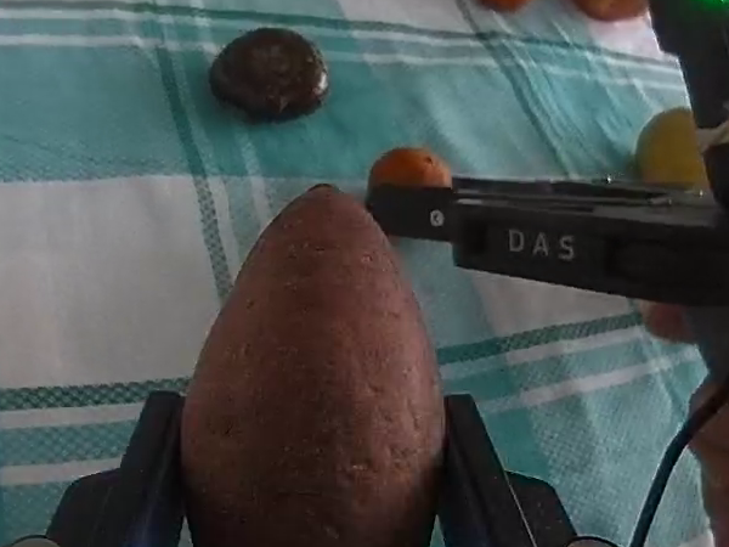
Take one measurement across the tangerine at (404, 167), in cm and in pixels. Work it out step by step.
Real size ≈ 2.9 cm
Edge pixels: (370, 168), (447, 167)
Apparent size = √((447 - 370)² + (168 - 167)²) = 77 px
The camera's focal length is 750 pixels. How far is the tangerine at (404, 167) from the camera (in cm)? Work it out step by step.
Distance from the camera = focal length · real size / apparent size = 750 · 2.9 / 77 = 28.2 cm
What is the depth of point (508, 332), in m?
0.27
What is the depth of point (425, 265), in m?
0.28
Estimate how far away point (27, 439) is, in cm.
19.4
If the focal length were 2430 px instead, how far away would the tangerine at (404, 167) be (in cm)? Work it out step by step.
Distance from the camera = focal length · real size / apparent size = 2430 · 2.9 / 77 = 91.5 cm
